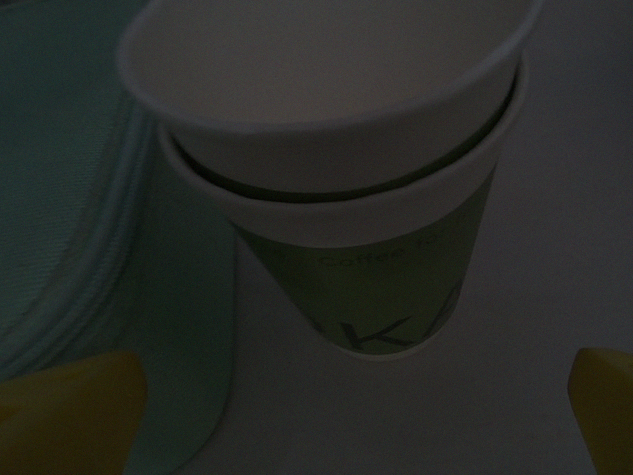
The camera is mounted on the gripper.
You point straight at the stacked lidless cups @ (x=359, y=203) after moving 0.0 cm right and 4.2 cm up.
